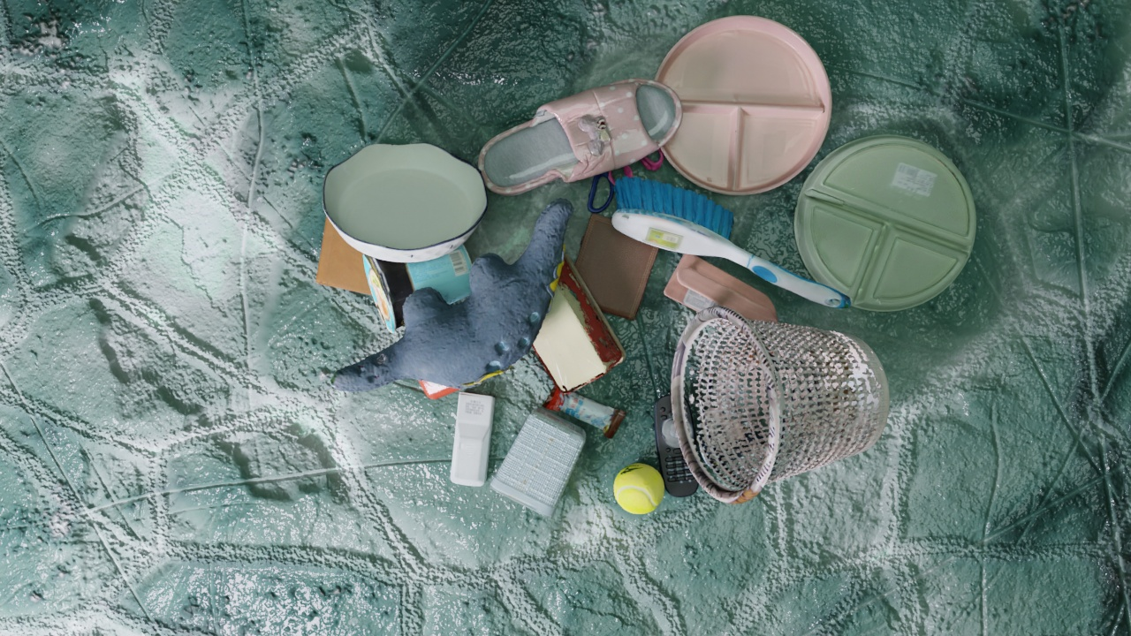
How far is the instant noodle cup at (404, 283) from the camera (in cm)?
104.1
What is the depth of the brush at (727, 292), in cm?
103.4
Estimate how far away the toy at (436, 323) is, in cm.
96.7
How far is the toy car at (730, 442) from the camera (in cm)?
105.8
